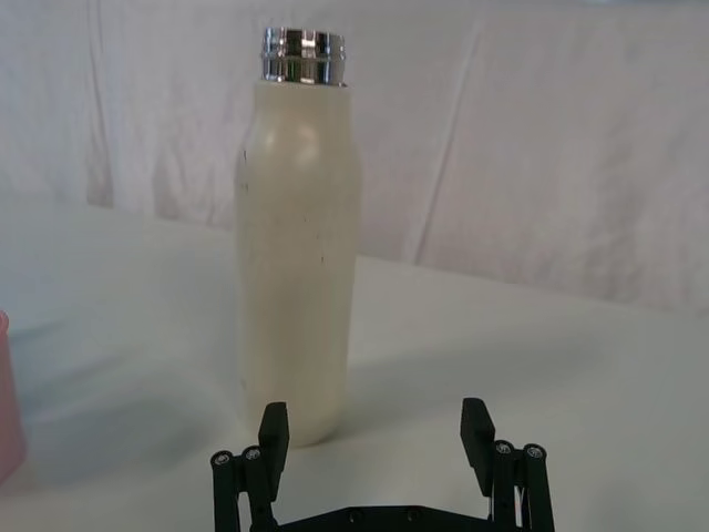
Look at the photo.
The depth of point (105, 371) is 0.318 meters.
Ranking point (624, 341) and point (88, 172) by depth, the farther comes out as point (88, 172).
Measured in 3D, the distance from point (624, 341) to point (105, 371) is 0.453 meters.
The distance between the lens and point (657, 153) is 0.482 meters.
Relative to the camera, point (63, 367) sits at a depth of 0.320 meters.
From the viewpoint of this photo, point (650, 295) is 0.537 meters away.
